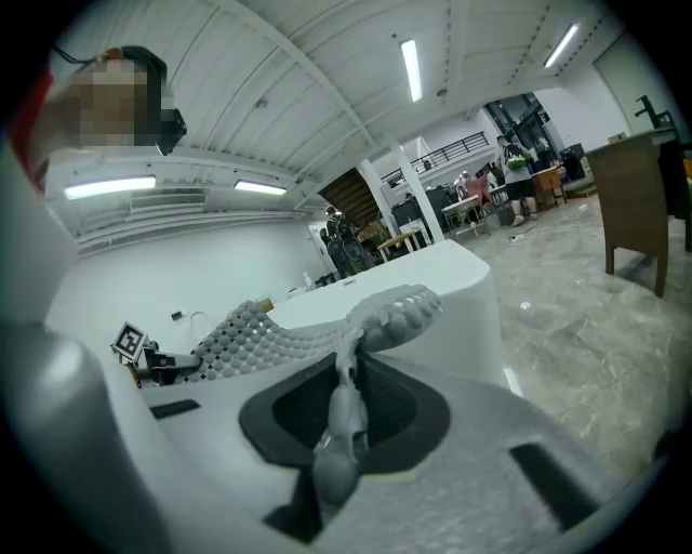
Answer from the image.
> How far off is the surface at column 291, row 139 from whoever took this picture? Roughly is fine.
The depth is 2.2 m.
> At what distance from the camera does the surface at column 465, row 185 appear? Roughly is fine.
About 2.7 m from the camera.
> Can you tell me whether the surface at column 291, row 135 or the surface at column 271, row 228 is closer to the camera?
It looks like the surface at column 291, row 135 is nearer.
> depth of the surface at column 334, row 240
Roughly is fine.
About 3.2 m from the camera.
